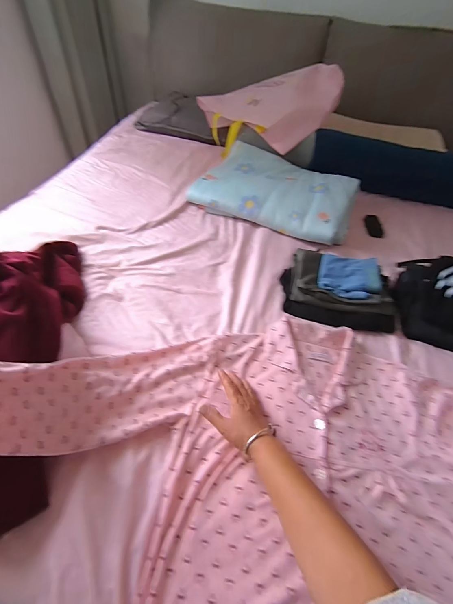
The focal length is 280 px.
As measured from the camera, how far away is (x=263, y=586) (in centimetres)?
37.9

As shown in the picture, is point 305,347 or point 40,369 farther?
point 305,347

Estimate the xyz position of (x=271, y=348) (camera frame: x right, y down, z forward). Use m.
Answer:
(0.097, 0.101, 0.613)

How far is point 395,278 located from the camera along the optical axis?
802mm

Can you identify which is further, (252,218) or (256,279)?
(252,218)

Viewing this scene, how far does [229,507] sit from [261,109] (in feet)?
4.194

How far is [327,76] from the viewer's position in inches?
43.42

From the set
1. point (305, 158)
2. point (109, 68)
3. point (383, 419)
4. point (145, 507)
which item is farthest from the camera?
point (109, 68)

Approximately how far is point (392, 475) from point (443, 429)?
0.148m

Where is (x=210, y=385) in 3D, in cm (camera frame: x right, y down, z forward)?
(-3.3, 16.6, 56.2)

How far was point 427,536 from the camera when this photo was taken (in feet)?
1.427

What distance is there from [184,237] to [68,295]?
1.171ft

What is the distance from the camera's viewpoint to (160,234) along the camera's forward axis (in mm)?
855

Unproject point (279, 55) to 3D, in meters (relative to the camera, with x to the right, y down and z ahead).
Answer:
(0.254, -1.180, 1.348)

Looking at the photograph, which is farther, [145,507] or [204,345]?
[204,345]

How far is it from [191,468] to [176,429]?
67 millimetres

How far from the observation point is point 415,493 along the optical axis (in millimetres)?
467

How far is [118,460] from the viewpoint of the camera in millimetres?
459

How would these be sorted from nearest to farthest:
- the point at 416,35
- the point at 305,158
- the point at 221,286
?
the point at 221,286, the point at 305,158, the point at 416,35

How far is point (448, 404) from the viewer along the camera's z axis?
566 mm

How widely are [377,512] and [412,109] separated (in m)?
1.893

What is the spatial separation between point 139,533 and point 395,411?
1.631 feet

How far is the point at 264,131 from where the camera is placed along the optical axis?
105.3 cm
